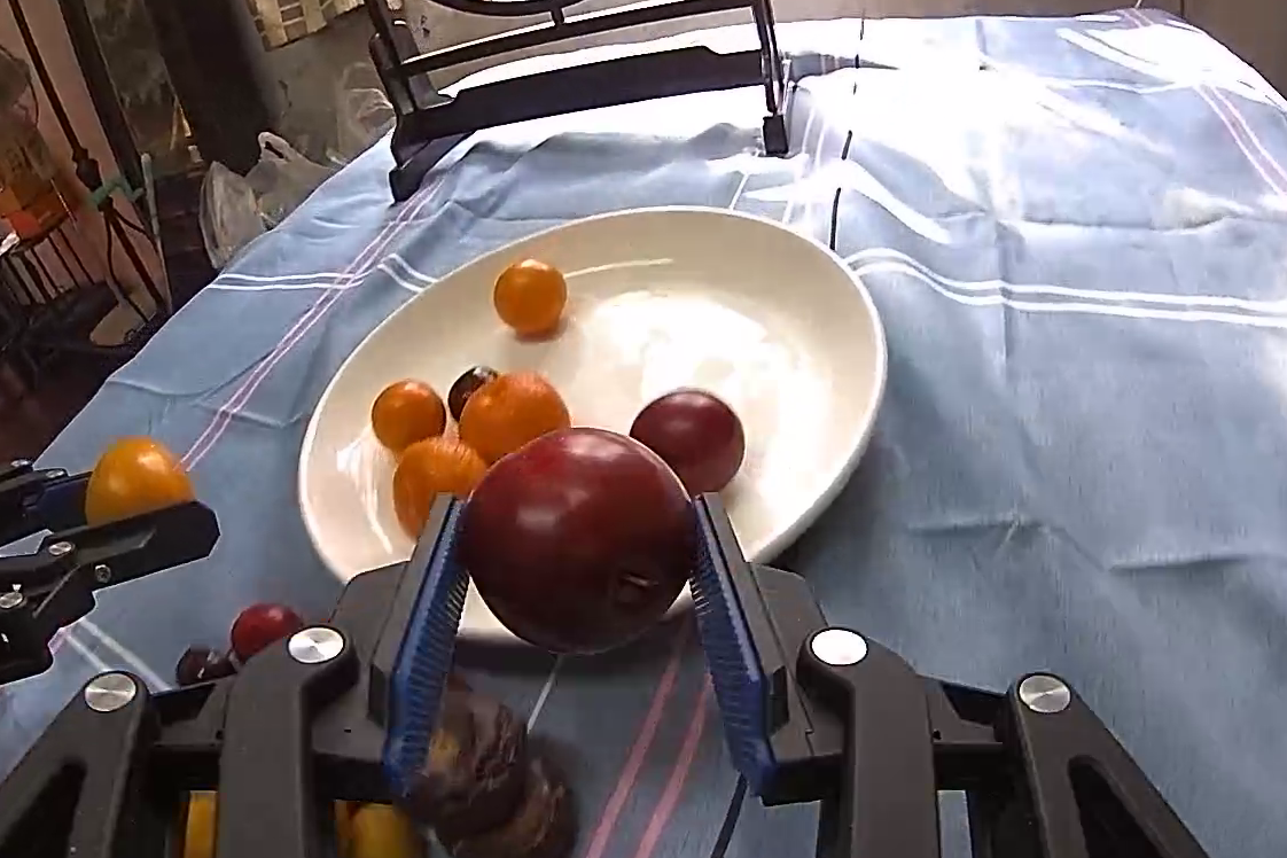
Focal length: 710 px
Could you tell me whether the dark red plum would fit into a gap 20 mm wide? (Y/N) N
Give me the range from the camera to the dark red plum. 104 mm
